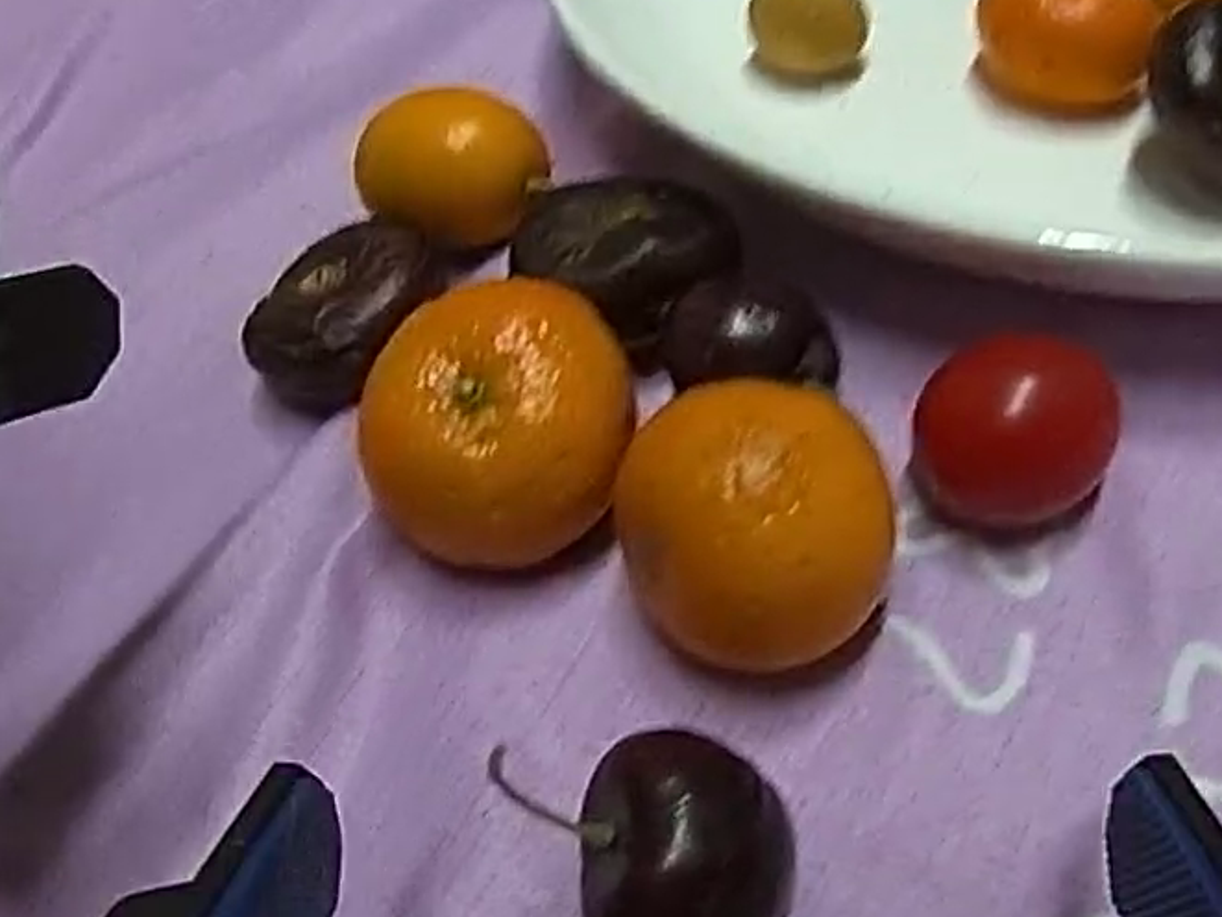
After rotating the frame by 180°, which direction from the dark cherry @ x=688, y=853, left or right, would you look to find the red tomato @ x=1017, y=427?
=> left
Would pushing the dark cherry @ x=688, y=853 to the right, as seen from the camera, move it toward the red tomato @ x=1017, y=427?
=> yes
